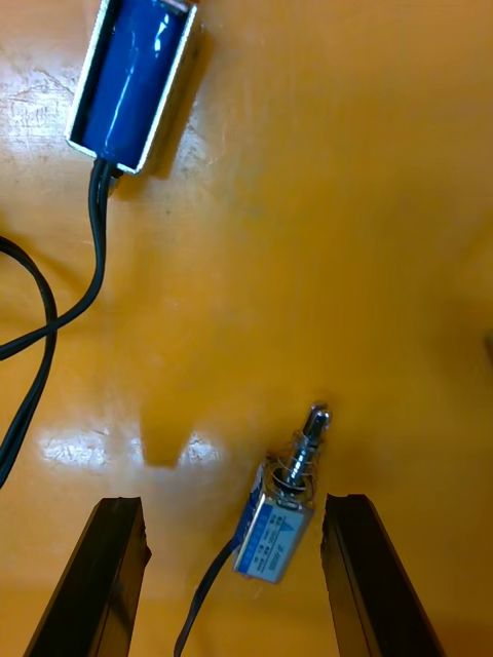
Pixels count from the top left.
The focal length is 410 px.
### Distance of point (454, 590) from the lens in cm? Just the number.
12.5

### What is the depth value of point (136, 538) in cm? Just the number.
9.3

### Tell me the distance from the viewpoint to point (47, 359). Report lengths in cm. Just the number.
8.2

